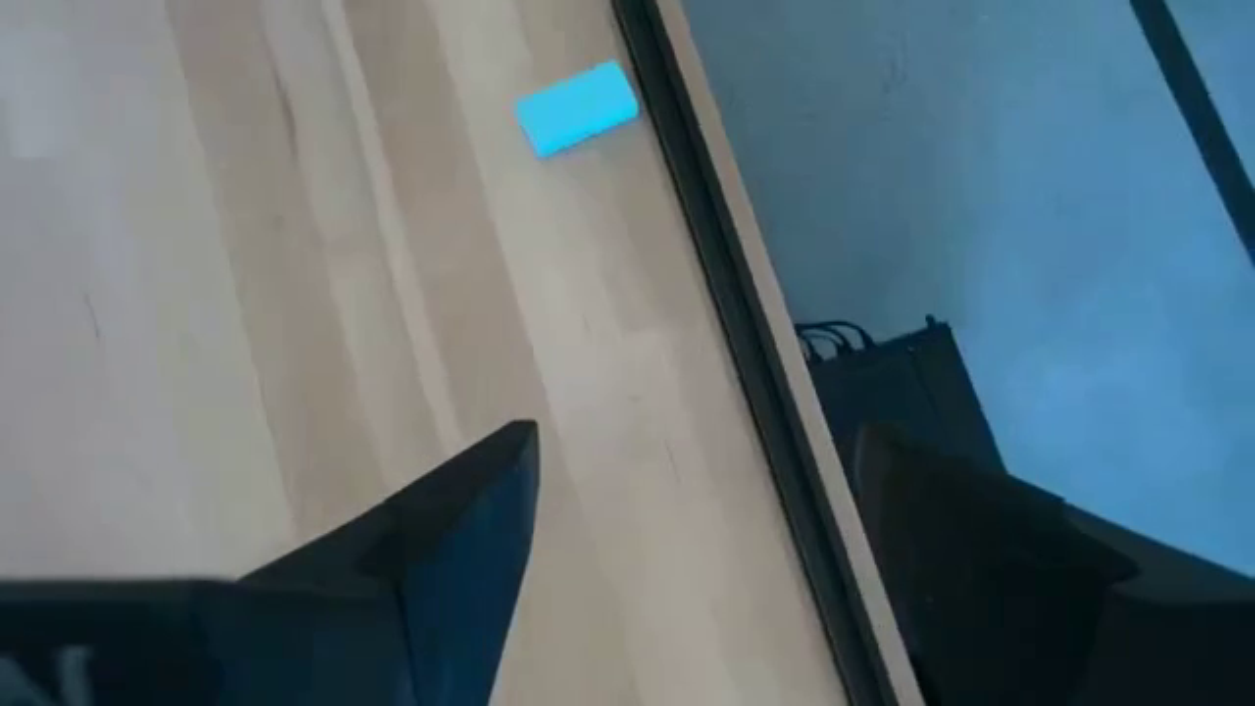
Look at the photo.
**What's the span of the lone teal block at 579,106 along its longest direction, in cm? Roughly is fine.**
6cm.

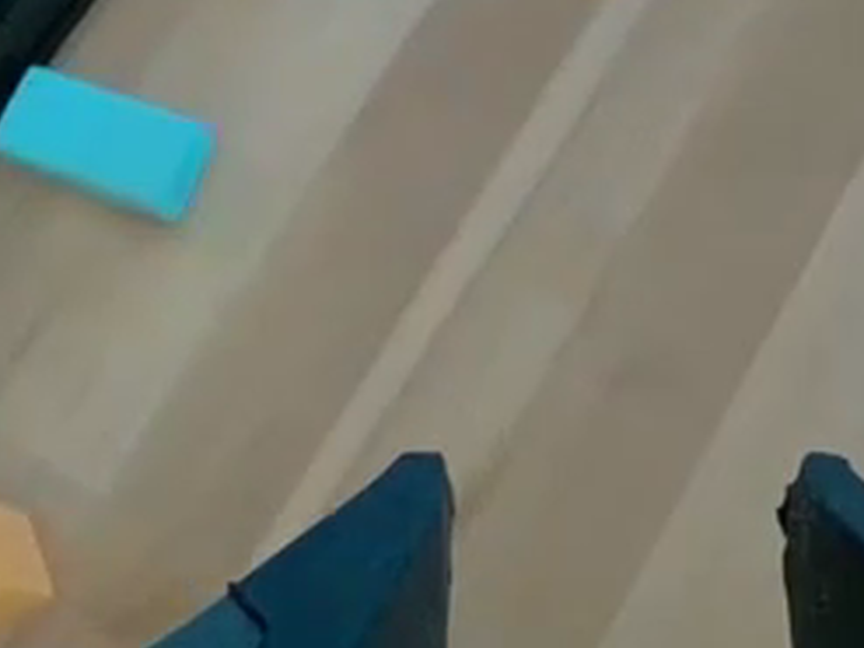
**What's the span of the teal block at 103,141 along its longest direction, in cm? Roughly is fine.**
7cm.

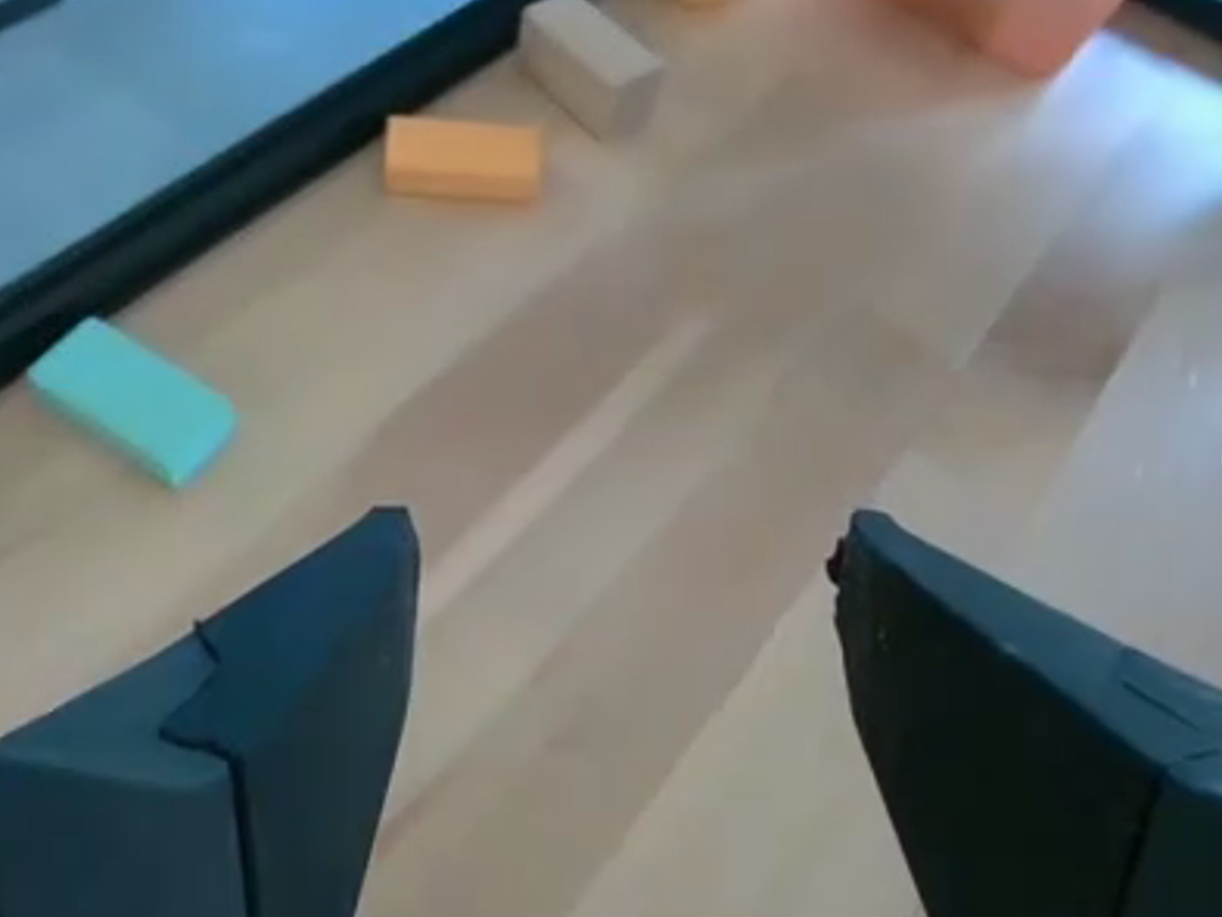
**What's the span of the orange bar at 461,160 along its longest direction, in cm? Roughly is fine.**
6cm.

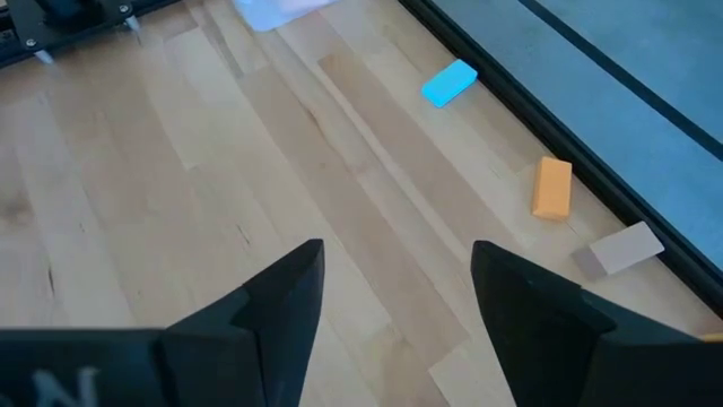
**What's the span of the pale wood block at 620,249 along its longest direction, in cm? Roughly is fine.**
7cm.

